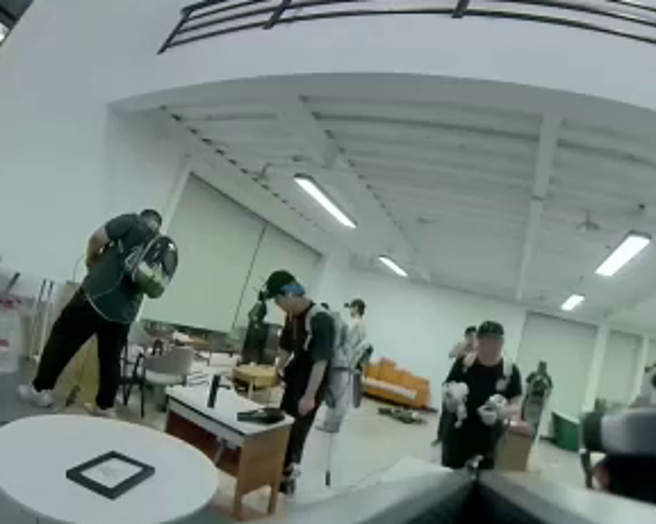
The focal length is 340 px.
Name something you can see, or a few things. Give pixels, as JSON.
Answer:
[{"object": "table", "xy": [23, 454]}]

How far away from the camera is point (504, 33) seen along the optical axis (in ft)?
5.011

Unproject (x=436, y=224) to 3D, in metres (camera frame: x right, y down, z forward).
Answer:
(1.349, -0.506, 4.281)

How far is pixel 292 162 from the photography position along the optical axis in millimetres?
4033

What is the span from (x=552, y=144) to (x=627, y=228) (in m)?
1.580

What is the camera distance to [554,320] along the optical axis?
4.999 meters

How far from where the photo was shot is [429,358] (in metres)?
5.810

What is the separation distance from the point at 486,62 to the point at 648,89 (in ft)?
2.701

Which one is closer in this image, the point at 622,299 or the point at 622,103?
the point at 622,103

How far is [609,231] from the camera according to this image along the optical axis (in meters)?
2.543

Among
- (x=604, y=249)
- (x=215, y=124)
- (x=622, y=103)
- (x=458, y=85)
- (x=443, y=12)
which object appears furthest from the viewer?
(x=215, y=124)

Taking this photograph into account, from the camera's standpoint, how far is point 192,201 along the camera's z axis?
4609 millimetres

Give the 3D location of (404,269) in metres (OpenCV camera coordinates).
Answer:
(1.322, 0.130, 6.041)

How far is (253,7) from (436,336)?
17.601 feet

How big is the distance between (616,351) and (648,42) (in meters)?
5.229

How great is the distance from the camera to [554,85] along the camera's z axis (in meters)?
1.303

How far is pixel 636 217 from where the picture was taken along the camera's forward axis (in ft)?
6.921

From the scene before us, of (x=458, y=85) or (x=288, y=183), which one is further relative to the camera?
(x=288, y=183)
